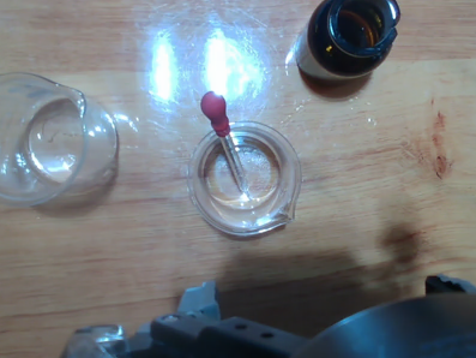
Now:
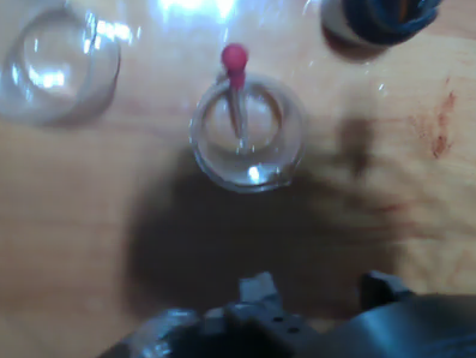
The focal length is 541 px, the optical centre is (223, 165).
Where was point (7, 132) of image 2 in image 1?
[23, 226]
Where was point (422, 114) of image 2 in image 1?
[416, 138]
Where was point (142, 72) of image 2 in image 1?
[140, 146]
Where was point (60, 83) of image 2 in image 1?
[65, 168]
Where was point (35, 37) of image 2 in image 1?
[38, 129]
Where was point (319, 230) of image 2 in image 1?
[341, 270]
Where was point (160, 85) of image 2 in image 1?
[159, 156]
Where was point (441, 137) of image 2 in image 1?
[440, 157]
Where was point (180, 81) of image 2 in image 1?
[177, 148]
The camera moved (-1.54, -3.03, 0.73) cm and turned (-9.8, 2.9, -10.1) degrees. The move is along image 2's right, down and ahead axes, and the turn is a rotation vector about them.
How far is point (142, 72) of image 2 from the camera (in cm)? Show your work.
Match in image 1: (140, 146)
Lens distortion: small
Without the rotation = (140, 146) rotated by (9.8, -2.9, 10.1) degrees = (123, 34)
Parallax in y = 34 - 72 = -38 px
Pixels from centre = 34 - 165 = -131 px
Depth = (focal length * move down - pixels from centre * move ahead) / parallax = (541 * (-3.03) - (-131) * 0.73) / (-38) = (-1639.23 - (-95.63)) / (-38) = -1543.6 / (-38) = 40.6 cm
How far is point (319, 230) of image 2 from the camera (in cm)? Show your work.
Match in image 1: (341, 270)
Lens distortion: small
Without the rotation = (341, 270) rotated by (9.8, -2.9, 10.1) degrees = (299, 192)
Parallax in y = 192 - 230 = -38 px
Pixels from centre = 192 - 165 = 27 px
Depth = (focal length * move down - pixels from centre * move ahead) / parallax = (541 * (-3.03) - 27 * 0.73) / (-38) = (-1639.23 - 19.71) / (-38) = -1658.94 / (-38) = 43.7 cm
